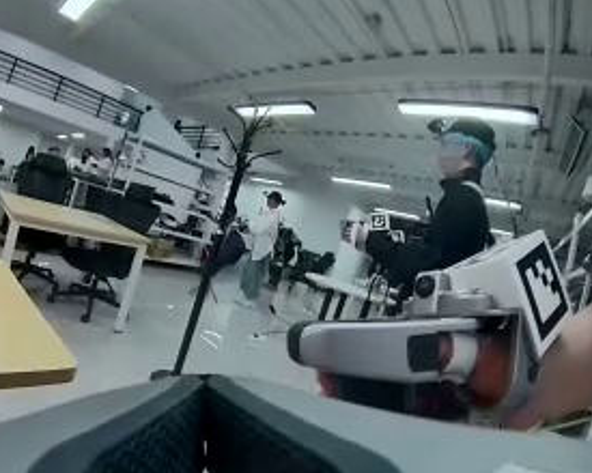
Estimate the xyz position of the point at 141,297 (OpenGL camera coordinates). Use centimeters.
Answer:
(-158.3, -67.1, -310.2)

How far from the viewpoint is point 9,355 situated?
1.308 feet

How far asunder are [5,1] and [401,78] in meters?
4.526

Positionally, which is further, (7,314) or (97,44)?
(97,44)

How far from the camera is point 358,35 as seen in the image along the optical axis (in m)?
2.620

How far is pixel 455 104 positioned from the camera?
2.679m

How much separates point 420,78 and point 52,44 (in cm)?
446.9

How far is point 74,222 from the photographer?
5.810 feet

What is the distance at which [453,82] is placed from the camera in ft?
9.693

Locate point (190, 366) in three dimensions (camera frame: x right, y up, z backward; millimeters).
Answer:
(-709, -945, -2154)

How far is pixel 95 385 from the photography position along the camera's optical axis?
1.464m

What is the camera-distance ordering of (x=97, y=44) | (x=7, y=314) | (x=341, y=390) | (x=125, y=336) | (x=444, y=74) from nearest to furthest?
(x=341, y=390) < (x=7, y=314) < (x=125, y=336) < (x=444, y=74) < (x=97, y=44)

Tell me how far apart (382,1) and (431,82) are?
3.866 feet

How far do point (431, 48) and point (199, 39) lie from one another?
2.366 metres

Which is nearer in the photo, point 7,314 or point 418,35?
point 7,314

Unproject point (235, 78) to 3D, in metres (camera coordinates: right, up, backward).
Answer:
(-0.710, 2.080, -3.939)

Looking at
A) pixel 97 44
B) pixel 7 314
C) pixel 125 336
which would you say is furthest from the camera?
pixel 97 44

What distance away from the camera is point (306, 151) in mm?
5573

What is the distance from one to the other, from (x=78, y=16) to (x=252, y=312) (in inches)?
152.21

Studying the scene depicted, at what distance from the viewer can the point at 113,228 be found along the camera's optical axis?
207.2cm

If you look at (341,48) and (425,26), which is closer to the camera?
(425,26)

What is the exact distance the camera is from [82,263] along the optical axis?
82.76 inches

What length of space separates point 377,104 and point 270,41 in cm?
154.0
